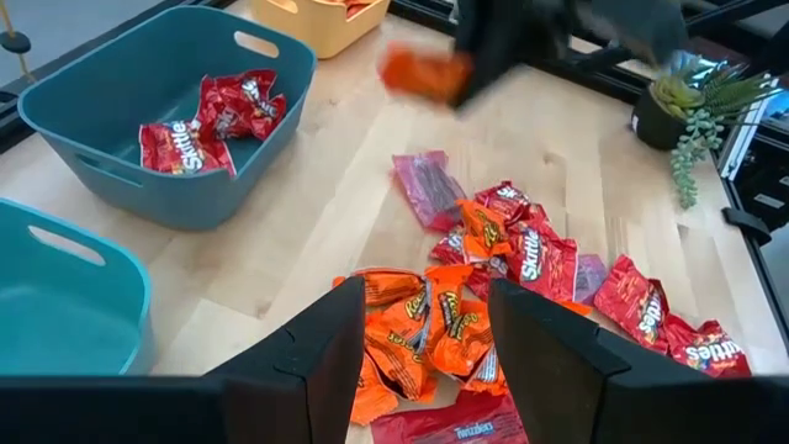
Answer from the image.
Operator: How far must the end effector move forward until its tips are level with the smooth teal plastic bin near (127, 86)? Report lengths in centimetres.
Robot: About 25.9 centimetres.
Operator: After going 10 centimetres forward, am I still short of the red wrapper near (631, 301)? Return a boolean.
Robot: true
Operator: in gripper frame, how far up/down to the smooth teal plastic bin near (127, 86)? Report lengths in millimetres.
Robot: The up/down offset of the smooth teal plastic bin near (127, 86) from the tool axis, in the gripper's frame, is 52 millimetres up.
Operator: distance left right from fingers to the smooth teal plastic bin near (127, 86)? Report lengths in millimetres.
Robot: For the smooth teal plastic bin near (127, 86): 241 millimetres left.
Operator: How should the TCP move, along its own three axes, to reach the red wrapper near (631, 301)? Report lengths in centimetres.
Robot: In the end effector's own frame, reaching the red wrapper near (631, 301) takes a move of 20.4 centimetres right, 13.4 centimetres down and 22.4 centimetres forward.
